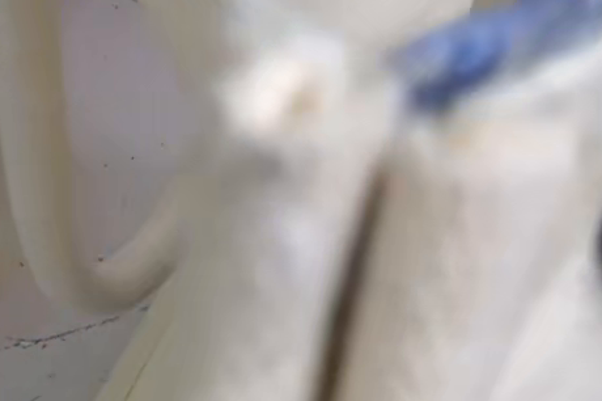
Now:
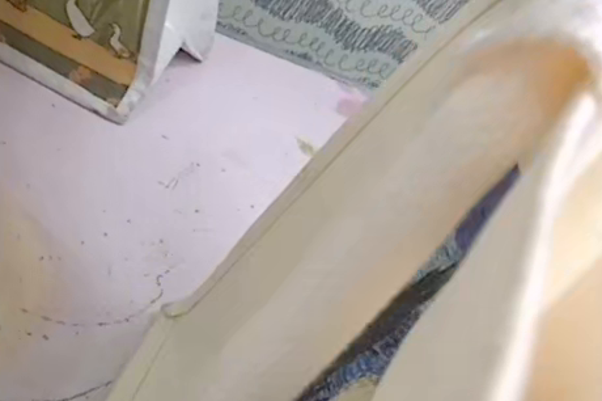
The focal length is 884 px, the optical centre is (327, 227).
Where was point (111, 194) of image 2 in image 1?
[153, 112]
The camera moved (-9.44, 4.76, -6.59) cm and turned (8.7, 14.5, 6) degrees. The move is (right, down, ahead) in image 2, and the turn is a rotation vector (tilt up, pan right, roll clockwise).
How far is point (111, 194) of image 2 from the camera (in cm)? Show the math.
Match in image 1: (153, 112)
Lens distortion: small, but non-square pixels can throw off triangulation
Depth by eye ≈ 53.1 cm
